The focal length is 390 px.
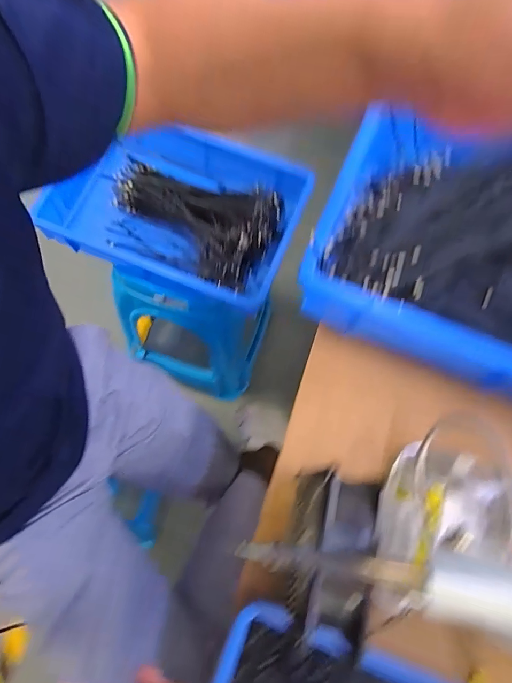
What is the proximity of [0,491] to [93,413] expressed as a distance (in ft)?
0.467

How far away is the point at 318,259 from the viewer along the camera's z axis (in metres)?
0.374

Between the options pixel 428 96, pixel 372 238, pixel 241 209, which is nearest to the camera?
pixel 428 96

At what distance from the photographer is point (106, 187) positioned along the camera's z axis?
793mm

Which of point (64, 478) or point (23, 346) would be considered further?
point (64, 478)

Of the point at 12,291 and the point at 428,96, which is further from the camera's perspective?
the point at 12,291

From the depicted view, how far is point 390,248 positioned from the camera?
0.442 m

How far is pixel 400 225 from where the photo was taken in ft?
1.494

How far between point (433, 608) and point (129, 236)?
74.2 cm

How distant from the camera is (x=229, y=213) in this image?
0.729 metres

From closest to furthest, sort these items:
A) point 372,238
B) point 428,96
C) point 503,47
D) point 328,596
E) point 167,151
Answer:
point 503,47, point 428,96, point 328,596, point 372,238, point 167,151

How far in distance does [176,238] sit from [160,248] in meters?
0.037

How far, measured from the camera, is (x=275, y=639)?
0.300 metres

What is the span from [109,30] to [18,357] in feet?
0.814

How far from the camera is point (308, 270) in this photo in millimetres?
374

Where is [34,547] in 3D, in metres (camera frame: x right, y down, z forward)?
(-0.279, 0.260, 0.441)

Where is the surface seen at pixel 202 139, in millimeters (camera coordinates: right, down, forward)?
(-103, -360, 777)

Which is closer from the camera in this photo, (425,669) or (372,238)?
(425,669)

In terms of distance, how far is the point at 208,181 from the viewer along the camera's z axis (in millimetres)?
831

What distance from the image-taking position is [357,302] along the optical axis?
1.206ft

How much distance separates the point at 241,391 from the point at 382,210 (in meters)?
0.758

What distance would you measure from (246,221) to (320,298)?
0.388 meters

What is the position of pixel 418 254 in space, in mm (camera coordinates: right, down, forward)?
(168, -85, 440)
